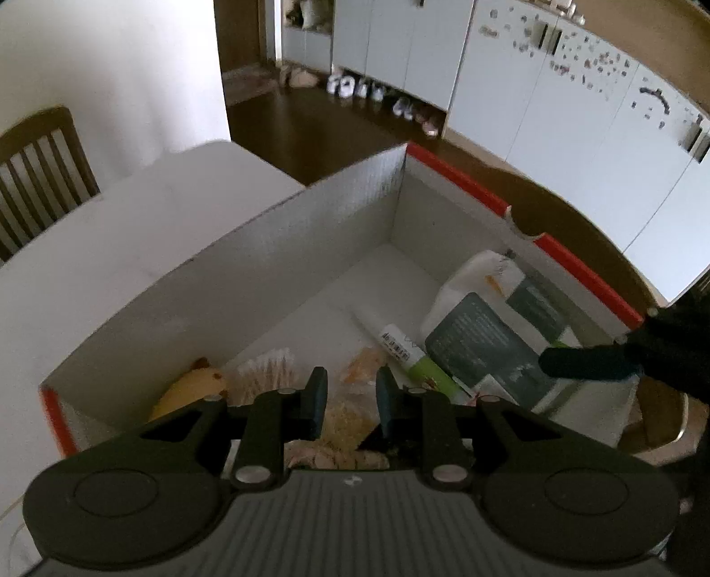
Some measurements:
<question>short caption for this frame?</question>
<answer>Gripper over a box of assorted items</answer>
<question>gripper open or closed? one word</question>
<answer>open</answer>
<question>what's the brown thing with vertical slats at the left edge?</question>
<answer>wooden chair</answer>
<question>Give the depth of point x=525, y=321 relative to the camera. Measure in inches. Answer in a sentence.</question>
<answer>That's 7.8in.</answer>
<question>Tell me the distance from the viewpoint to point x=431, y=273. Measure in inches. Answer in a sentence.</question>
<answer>I'd estimate 11.1in.</answer>
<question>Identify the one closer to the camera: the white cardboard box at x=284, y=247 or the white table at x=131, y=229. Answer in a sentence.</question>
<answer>The white cardboard box sits closer.</answer>
